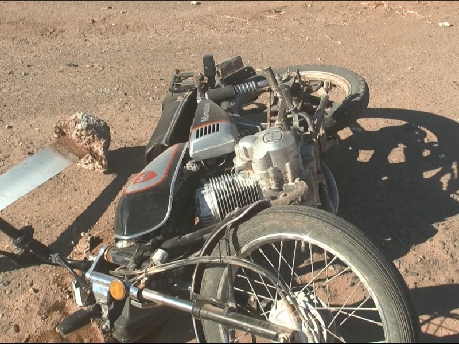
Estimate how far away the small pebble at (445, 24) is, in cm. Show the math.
Endpoints: (438, 24), (452, 24)
Real size ≈ 19.9 cm
Size in pixels = 452 − 438 = 14 px
Focal length ≈ 490 px
Distance = focal length × real size ÷ size in pixels = 490 × 19.9 ÷ 14 = 696.5 cm
